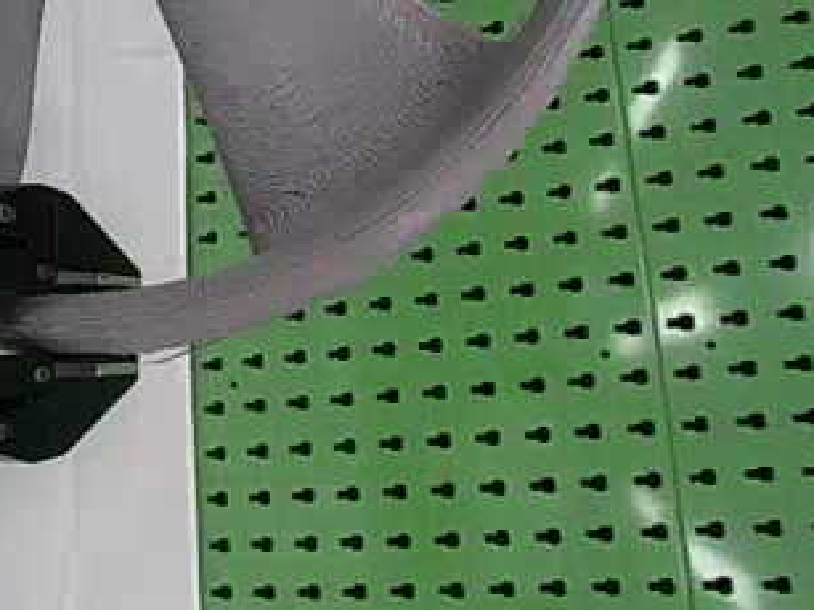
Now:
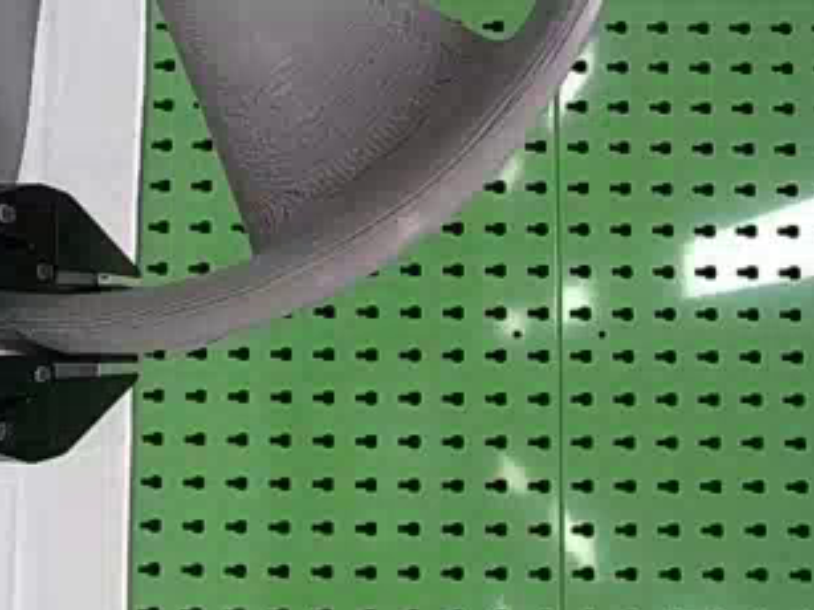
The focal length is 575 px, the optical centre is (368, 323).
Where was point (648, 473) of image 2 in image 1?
[795, 508]
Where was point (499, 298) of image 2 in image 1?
[580, 315]
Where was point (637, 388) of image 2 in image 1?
[766, 406]
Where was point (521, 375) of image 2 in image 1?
[615, 401]
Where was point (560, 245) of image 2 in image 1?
[646, 247]
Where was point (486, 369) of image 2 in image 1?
[573, 398]
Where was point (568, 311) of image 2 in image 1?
[666, 322]
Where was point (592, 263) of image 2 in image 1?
[688, 263]
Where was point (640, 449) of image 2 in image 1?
[780, 481]
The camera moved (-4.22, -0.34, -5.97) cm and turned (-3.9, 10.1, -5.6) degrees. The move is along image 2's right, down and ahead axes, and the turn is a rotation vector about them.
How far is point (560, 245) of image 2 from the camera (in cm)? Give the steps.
Match in image 1: (646, 247)
Lens distortion: small
Corrected for the turn = (646, 247) rotated by (3.9, -10.1, 5.6) degrees = (539, 234)
Disparity in x = 539 - 560 = -21 px
Pixels from centre = 539 - 368 = 171 px
Depth = (focal length * move right - pixels from centre * move ahead) / disparity = (575 * (-4.22) - 171 * (-5.97)) / (-21) = (-2426.5 - (-1020.87)) / (-21) = -1405.63 / (-21) = 66.9 cm
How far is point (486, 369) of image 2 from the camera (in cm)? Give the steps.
Match in image 1: (573, 398)
Lens distortion: small
Corrected for the turn = (573, 398) rotated by (3.9, -10.1, 5.6) degrees = (458, 370)
Disparity in x = 458 - 486 = -28 px
Pixels from centre = 458 - 368 = 90 px
Depth = (focal length * move right - pixels from centre * move ahead) / disparity = (575 * (-4.22) - 90 * (-5.97)) / (-28) = (-2426.5 - (-537.3)) / (-28) = -1889.2 / (-28) = 67.5 cm
